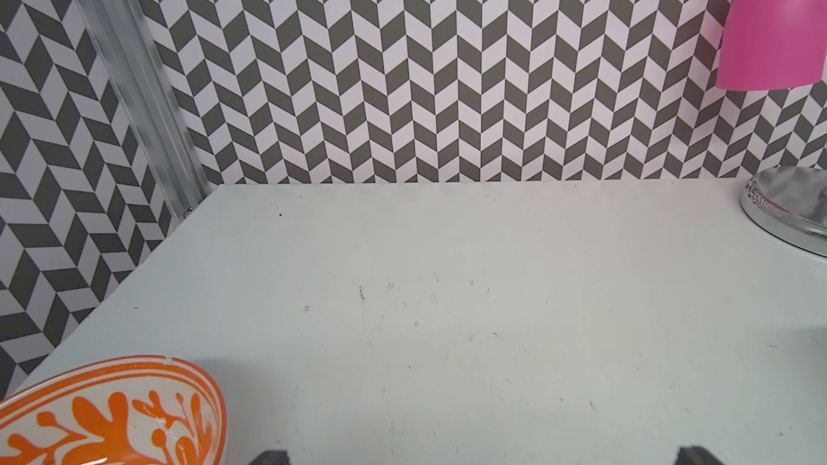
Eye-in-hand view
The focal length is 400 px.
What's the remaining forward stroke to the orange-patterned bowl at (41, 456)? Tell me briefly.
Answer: 64 mm.
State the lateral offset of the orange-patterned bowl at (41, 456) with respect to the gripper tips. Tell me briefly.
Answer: Looks like 202 mm to the left.
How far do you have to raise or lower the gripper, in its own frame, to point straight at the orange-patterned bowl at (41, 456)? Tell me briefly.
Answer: Go 89 mm down.
